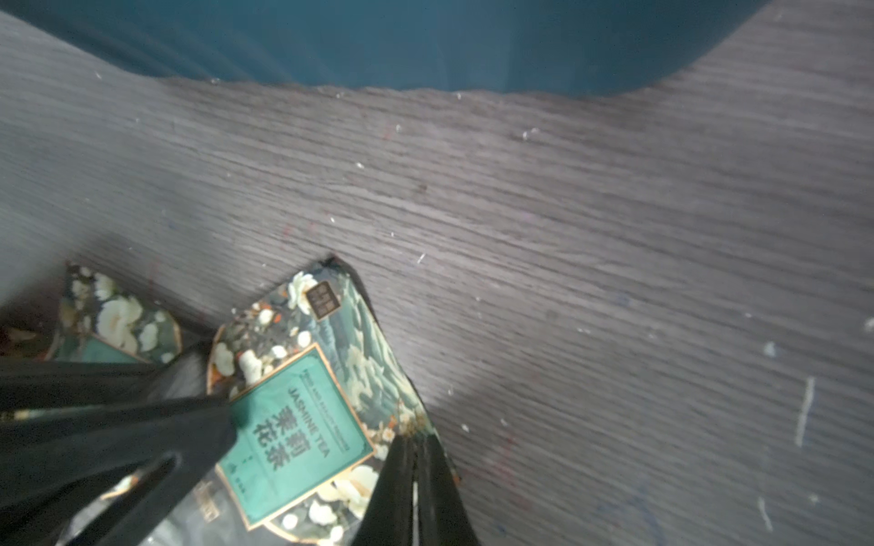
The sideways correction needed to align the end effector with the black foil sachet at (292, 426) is 43 millimeters to the left.
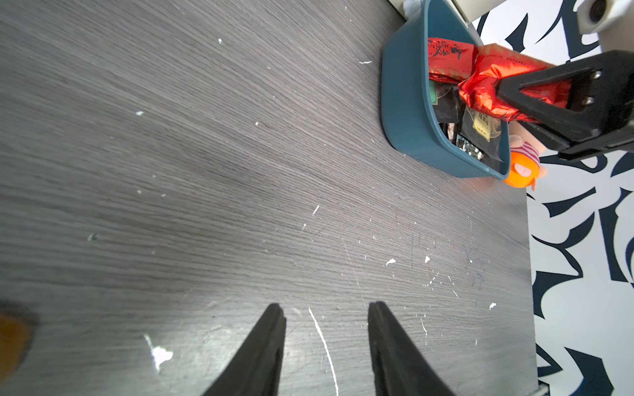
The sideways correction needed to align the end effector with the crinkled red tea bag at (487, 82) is 159 millimeters to the right.
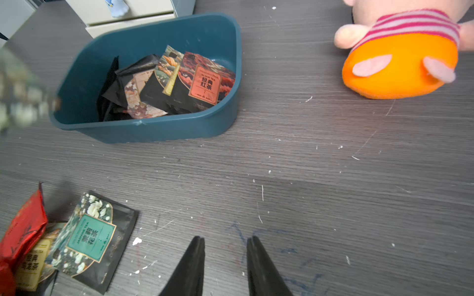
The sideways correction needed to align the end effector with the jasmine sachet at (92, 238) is 165 millimeters to the left.
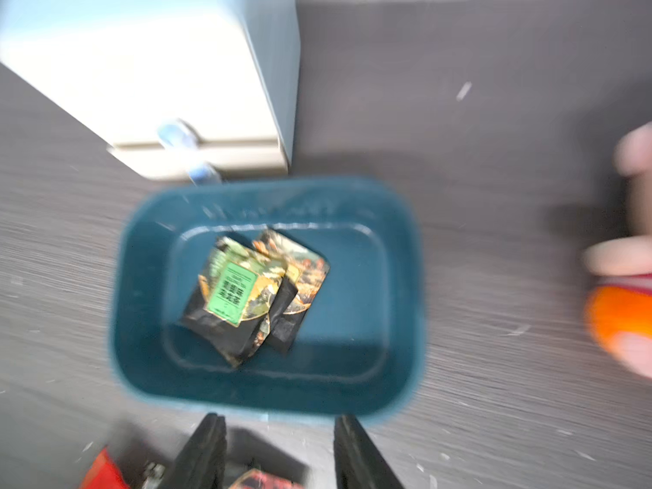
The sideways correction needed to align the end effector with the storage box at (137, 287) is 136 millimeters to the left.
